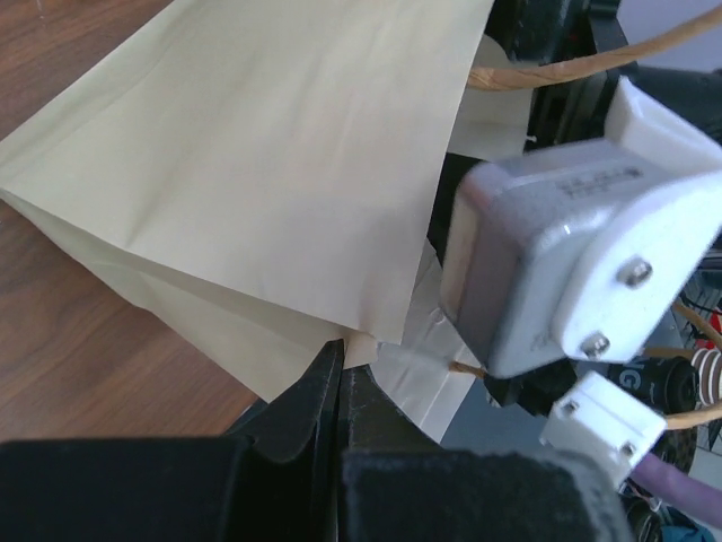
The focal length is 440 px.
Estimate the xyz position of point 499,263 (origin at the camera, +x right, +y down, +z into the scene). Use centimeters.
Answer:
(2.4, -0.2, 8.0)

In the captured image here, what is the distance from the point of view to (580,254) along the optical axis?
0.075 metres

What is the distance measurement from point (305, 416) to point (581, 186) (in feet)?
0.215

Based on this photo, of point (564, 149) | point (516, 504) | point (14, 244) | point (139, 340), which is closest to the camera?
point (516, 504)

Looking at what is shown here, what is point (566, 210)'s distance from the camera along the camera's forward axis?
2.86 inches

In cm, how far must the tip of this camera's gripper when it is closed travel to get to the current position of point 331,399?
5.5

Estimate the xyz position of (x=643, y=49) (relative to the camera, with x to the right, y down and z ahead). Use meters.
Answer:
(0.073, -0.060, 0.115)

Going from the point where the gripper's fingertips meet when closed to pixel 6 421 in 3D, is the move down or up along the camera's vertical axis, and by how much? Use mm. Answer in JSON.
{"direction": "down", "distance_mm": 76}

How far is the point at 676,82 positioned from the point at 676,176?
0.077m

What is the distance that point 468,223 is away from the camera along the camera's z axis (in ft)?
0.284

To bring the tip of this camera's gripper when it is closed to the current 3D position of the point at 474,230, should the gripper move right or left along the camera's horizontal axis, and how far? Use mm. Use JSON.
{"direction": "right", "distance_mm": 29}

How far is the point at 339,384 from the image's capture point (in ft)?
0.337

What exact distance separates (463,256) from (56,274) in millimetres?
325

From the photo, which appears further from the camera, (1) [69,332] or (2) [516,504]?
(1) [69,332]

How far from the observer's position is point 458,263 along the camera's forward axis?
0.313ft

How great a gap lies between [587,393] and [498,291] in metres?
0.037

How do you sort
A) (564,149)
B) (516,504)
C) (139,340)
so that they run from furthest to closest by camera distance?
1. (139,340)
2. (564,149)
3. (516,504)

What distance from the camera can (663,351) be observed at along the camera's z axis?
2.367 feet

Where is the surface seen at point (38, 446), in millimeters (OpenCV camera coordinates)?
(-25, 13, 33)

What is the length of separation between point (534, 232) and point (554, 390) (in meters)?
0.045

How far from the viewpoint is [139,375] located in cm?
34.2

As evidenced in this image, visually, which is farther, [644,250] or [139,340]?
[139,340]

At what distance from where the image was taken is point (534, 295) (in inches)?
3.06

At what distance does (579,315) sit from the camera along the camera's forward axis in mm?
81

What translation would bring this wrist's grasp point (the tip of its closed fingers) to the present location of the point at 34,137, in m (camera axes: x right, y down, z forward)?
(-0.201, -0.110, 0.124)

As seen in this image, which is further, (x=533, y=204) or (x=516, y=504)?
(x=533, y=204)

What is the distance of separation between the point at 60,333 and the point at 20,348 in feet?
0.079
